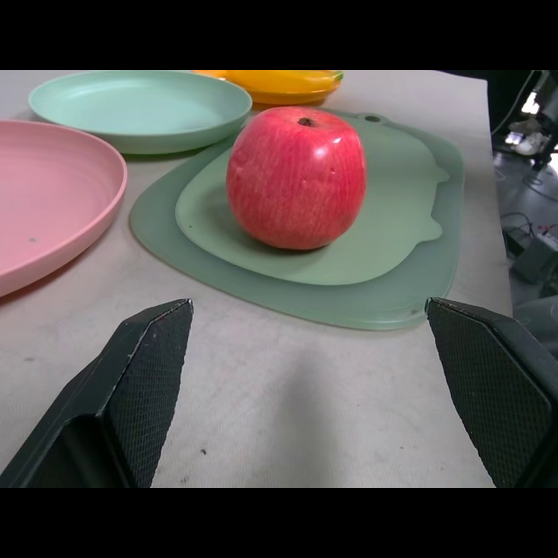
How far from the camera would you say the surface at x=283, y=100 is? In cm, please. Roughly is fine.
about 39 centimetres

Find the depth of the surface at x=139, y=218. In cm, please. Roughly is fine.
about 21 centimetres

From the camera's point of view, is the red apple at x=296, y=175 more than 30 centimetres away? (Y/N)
N

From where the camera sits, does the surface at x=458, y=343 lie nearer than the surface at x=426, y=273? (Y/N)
Y

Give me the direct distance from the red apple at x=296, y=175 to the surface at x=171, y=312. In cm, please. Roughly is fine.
about 10 centimetres

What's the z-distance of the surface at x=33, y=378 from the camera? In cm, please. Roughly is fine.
about 13 centimetres

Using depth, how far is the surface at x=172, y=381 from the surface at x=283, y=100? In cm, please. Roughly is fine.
about 38 centimetres

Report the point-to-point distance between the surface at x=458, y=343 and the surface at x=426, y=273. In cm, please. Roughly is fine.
about 13 centimetres

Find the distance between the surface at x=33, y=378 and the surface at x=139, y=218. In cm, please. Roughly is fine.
about 11 centimetres

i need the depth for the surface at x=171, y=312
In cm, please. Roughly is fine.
about 9 centimetres

